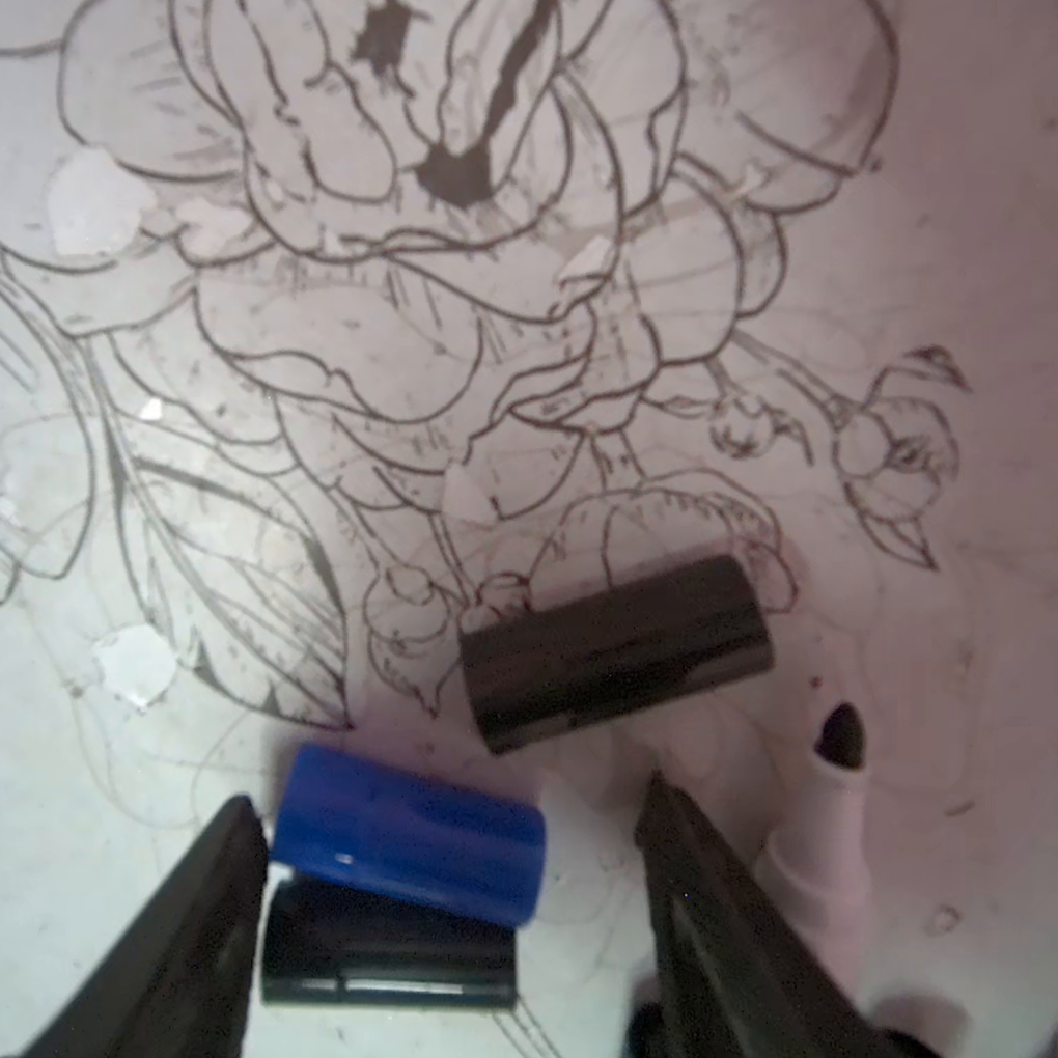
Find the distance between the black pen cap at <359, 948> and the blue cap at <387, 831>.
1.7 cm.
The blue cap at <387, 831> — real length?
3.4 cm.
